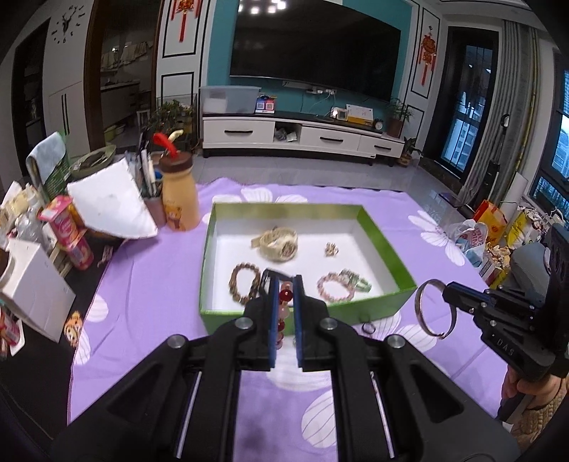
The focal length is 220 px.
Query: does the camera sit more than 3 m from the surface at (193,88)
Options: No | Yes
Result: No
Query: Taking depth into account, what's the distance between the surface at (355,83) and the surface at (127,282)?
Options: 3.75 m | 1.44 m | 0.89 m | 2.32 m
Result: 2.32 m
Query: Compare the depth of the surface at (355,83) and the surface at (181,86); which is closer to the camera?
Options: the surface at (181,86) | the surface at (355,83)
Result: the surface at (181,86)
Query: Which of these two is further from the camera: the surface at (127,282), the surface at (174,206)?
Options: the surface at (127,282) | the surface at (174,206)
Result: the surface at (174,206)
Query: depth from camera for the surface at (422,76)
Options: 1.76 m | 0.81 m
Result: 1.76 m
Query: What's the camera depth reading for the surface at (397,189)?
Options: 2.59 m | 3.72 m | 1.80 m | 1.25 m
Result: 1.80 m
